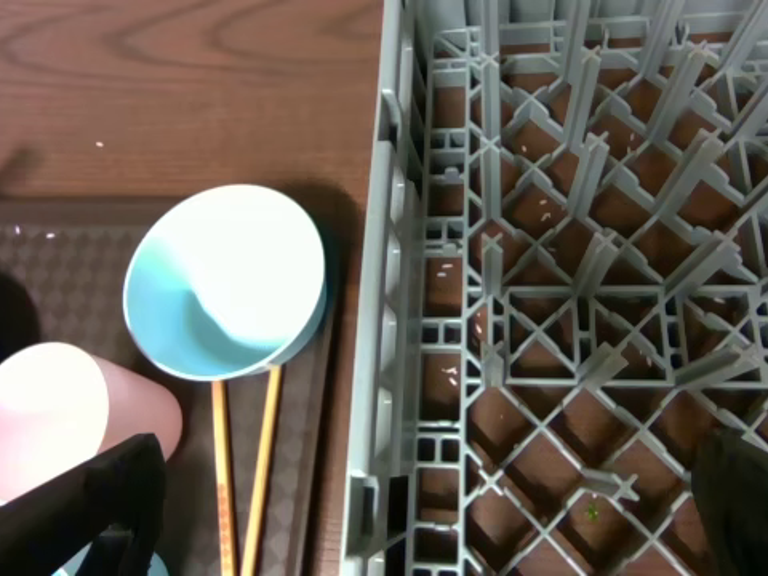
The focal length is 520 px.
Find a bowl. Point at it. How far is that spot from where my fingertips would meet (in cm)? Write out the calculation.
Where the fingertips would meet: pixel (429, 476), depth: about 9.5 cm
Bowl: pixel (223, 288), depth: about 34.1 cm
Ahead = object depth - fingertip depth = 34.1 - 9.5 = 24.6 cm
Right of the fingertips: about -13.6 cm
Down from the fingertips: about -3.3 cm
Distance = sqrt(ahead^2 + right^2 + down^2) = sqrt(24.6^2 + (-13.6)^2 + (-3.3)^2) = 28.3 cm
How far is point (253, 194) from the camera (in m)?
0.312
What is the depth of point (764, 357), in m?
0.288
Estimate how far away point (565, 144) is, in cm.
34.2
